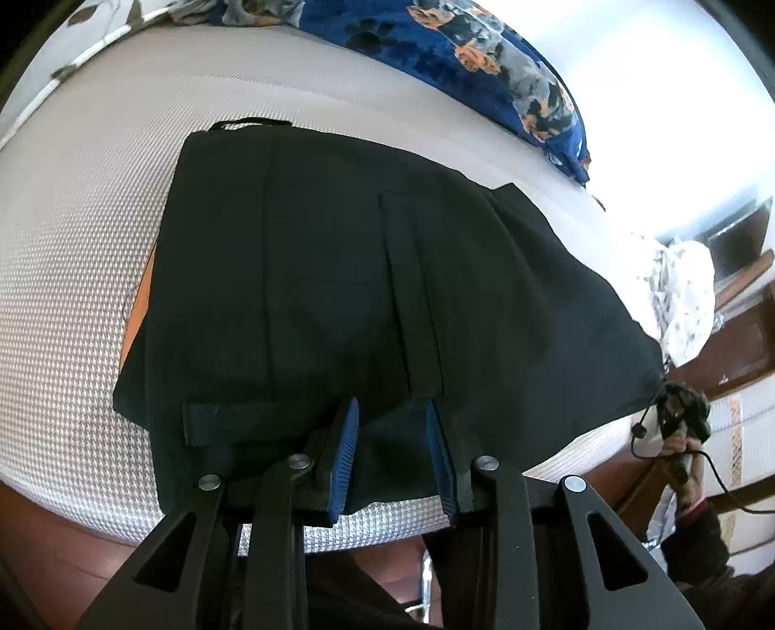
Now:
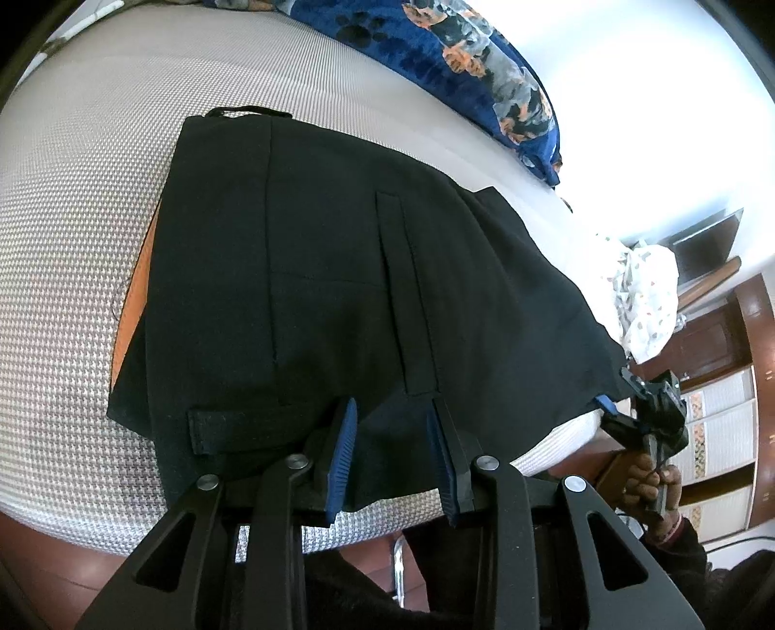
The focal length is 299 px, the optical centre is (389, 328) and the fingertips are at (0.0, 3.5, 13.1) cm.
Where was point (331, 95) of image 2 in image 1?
[341, 103]
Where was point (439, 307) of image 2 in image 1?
[445, 308]
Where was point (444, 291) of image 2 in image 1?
[452, 292]
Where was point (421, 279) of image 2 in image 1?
[429, 279]
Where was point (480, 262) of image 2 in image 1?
[495, 261]
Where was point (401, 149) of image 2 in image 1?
[411, 149]
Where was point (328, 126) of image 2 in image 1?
[336, 133]
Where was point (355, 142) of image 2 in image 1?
[361, 145]
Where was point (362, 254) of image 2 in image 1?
[365, 255]
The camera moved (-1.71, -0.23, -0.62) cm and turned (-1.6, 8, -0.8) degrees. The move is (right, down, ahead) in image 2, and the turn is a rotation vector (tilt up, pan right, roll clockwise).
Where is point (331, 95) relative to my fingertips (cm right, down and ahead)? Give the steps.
In image 1: (341, 103)
Lens distortion: too large to triangulate
Depth by eye ≈ 20.2 cm
Right of the camera ≈ -5.1 cm
Down from the camera ≈ -20.7 cm
From the fingertips = (right, down, depth) − fingertips = (-5.1, -20.7, 20.2) − (0.0, 3.5, 13.1) = (-5.1, -24.2, 7.1) cm
Would the fingertips close on that exact spot? no
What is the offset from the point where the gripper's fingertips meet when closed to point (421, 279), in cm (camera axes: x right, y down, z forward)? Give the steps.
In image 1: (429, 279)
Lens distortion: small
Corrected for the turn = (429, 279) rotated by (1.6, -8, 0.8) degrees = (388, 271)
Parallax in x = 388 − 421 = -33 px
Pixels from centre = 388 − 389 = -1 px
Depth = (focal length × move right − pixels from centre × move ahead) ÷ parallax = (299 × (-1.71) − (-1) × (-0.62)) ÷ (-33) = (-511.29 − 0.62) ÷ (-33) = -511.91 ÷ (-33) = 15.5 cm
Right of the camera = (x − centre x) × depth ÷ focal length = (421 − 389) × 15.5 ÷ 299 = 1.7 cm
Down from the camera = (y − centre y) × depth ÷ focal length = (279 − 328) × 15.5 ÷ 299 = -2.5 cm
From the fingertips = (right, down, depth) − fingertips = (1.7, -2.5, 15.5) − (0.0, 3.5, 13.1) = (1.7, -6.0, 2.4) cm
Would the fingertips close on that exact spot? no
